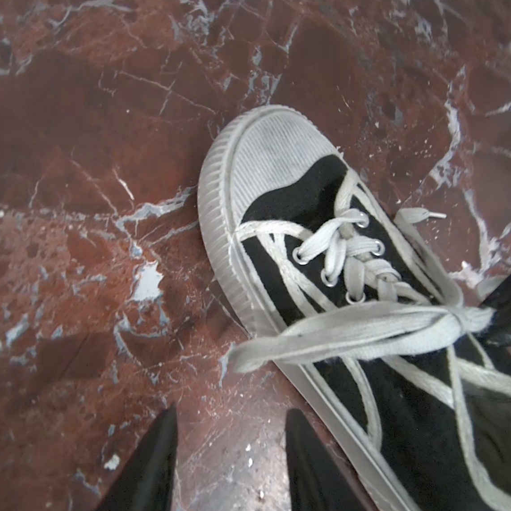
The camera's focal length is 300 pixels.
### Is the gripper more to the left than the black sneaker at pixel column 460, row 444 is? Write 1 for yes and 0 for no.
1

